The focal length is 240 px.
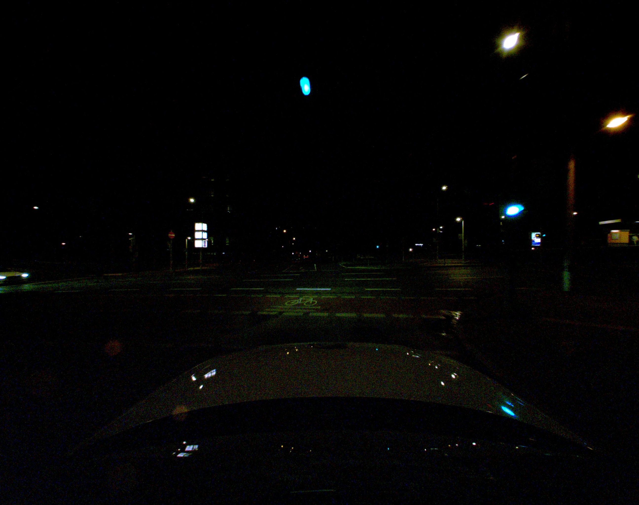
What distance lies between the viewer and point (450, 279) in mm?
12996

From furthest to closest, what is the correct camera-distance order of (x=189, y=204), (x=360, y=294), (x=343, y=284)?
1. (x=189, y=204)
2. (x=343, y=284)
3. (x=360, y=294)

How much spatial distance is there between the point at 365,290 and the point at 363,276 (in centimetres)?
531

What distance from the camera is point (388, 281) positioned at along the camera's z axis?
41.0 ft

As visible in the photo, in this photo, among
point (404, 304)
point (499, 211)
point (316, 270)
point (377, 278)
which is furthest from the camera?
point (316, 270)

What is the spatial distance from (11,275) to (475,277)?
31.9m

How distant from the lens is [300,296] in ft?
28.6

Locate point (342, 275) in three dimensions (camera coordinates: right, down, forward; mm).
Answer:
(1241, 1607, 15683)

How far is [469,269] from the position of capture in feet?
55.9

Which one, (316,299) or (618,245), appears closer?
(316,299)

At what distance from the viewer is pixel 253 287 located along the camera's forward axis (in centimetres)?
1115

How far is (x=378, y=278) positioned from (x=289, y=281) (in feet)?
17.0

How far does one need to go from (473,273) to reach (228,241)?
60.5m

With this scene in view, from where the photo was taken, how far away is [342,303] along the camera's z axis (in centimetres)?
731

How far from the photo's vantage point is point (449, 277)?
535 inches

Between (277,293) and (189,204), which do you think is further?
(189,204)

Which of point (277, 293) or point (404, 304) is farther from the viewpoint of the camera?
point (277, 293)

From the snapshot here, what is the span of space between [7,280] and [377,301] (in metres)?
26.7

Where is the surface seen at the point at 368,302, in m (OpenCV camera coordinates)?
(1.39, 1.60, 7.53)

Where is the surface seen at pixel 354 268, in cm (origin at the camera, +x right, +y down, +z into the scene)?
(269, 153, 2075)

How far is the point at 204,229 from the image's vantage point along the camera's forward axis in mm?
22994

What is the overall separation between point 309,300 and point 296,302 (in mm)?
443

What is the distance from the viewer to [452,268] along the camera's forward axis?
1807cm
